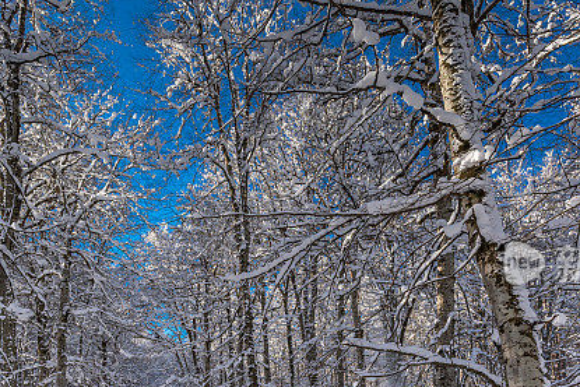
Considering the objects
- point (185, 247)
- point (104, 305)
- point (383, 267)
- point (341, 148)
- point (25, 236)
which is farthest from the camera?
point (185, 247)

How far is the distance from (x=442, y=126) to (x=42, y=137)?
44.4 ft

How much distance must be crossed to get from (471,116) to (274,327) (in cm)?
1415

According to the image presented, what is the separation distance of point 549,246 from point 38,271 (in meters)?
11.9

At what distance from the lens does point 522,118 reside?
5.79m

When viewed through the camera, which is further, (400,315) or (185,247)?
(185,247)

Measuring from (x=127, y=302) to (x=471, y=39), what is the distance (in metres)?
11.3

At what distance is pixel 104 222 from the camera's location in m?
15.8

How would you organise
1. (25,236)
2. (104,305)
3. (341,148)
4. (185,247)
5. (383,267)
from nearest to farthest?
(341,148) < (383,267) < (25,236) < (104,305) < (185,247)

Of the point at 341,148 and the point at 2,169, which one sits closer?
the point at 341,148

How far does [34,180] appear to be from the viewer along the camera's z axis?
1384 cm

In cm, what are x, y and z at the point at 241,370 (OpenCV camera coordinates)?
(-144, 521, 1512)

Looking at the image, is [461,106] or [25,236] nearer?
[461,106]

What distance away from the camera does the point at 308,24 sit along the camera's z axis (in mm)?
5793

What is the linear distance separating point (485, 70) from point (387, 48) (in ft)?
4.02

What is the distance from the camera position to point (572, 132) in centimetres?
680

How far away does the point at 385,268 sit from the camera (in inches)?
332

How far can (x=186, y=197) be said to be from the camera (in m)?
15.3

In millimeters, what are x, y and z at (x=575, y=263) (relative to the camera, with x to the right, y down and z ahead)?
(4212, 1080, 8215)

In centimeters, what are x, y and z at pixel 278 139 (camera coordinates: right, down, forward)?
(-39, -159, 1680)

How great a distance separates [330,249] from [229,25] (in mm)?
9291

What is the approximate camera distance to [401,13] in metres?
5.25

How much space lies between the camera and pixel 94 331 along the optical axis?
2057 centimetres
